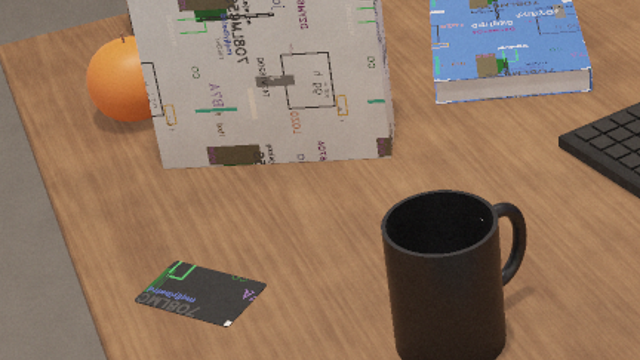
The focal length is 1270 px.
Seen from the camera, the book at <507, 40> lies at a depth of 120.2 cm.
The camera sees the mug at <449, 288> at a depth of 81.3 cm.
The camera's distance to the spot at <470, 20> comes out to 125.0 cm.
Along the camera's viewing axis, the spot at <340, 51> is 104.4 cm out.
